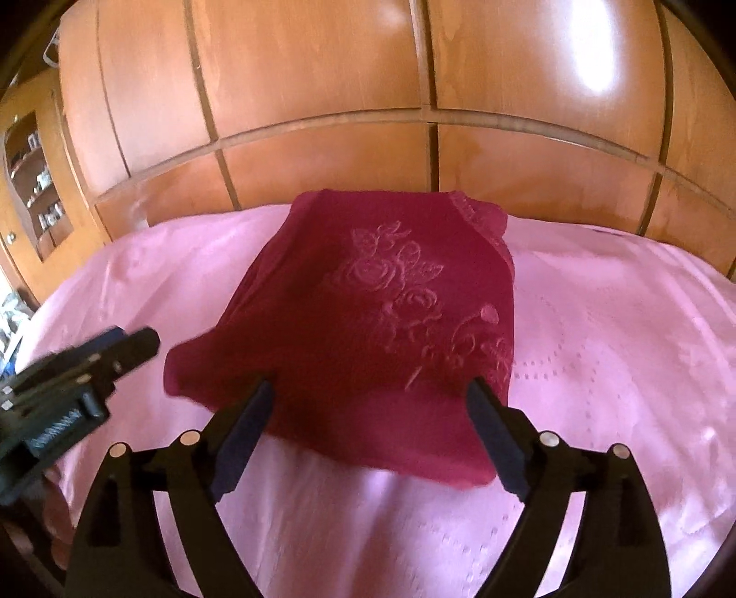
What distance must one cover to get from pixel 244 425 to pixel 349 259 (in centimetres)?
13.0

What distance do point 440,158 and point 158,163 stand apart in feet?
2.048

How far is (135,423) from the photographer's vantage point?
183 millimetres

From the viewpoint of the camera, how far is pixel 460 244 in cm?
19.1

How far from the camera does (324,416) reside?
122mm

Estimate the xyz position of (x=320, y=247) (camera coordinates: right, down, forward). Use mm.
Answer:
(-32, -43, 196)

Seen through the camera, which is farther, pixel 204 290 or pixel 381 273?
pixel 204 290

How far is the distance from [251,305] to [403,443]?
0.120 metres

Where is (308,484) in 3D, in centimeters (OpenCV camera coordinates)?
(-3.6, 10.8, 14.8)

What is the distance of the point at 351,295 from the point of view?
6.63 inches

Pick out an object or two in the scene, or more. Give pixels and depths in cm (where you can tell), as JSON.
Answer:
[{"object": "wooden panelling", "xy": [322, 91], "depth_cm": 32.5}, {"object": "pink sheet", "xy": [621, 345]}, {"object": "red garment", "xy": [368, 322], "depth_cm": 15.4}]

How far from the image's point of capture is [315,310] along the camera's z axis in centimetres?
16.1

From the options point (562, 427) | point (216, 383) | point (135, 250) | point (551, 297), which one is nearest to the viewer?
point (216, 383)

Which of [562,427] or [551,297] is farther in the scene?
[551,297]

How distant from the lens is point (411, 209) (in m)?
0.218

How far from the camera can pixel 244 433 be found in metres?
0.083

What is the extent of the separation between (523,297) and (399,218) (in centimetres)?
13.2

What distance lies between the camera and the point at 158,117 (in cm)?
37.8
